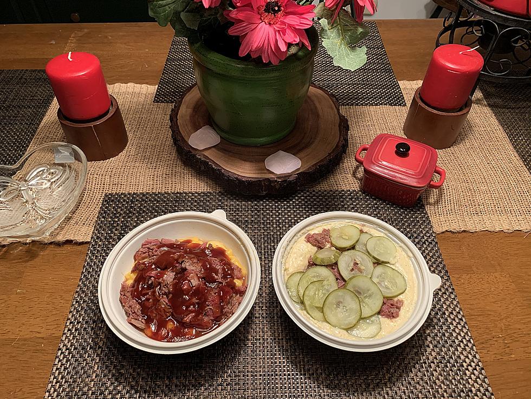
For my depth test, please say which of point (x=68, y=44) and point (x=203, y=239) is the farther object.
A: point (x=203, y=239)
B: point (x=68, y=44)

B

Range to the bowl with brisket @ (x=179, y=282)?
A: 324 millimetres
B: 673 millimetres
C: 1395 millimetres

B

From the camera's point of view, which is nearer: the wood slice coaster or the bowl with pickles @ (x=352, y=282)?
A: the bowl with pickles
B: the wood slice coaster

A

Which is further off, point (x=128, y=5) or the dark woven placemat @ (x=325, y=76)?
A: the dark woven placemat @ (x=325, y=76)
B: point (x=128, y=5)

B

